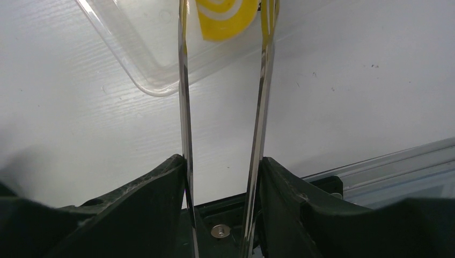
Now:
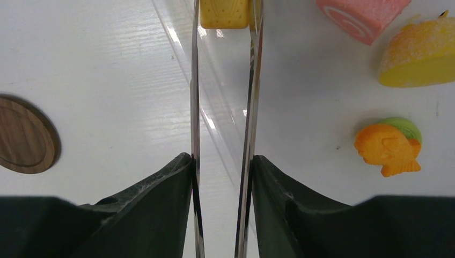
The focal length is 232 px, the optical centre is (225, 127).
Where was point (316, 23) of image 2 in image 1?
out of view
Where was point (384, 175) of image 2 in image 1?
out of view
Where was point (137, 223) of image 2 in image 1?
on the gripper
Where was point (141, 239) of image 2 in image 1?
on the gripper
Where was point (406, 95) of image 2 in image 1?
out of view
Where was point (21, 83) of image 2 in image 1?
out of view
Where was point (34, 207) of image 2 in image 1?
on the gripper
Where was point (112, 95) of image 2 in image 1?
out of view
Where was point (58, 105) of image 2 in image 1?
out of view
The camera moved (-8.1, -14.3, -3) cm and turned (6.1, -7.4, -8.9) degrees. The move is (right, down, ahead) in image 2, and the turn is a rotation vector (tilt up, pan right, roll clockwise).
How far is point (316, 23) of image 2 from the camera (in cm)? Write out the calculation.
Same point in image 1: out of view, so can't triangulate
Depth: about 17.5 cm
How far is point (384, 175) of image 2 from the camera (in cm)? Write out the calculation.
Same point in image 1: out of view, so can't triangulate
Depth: about 20.4 cm
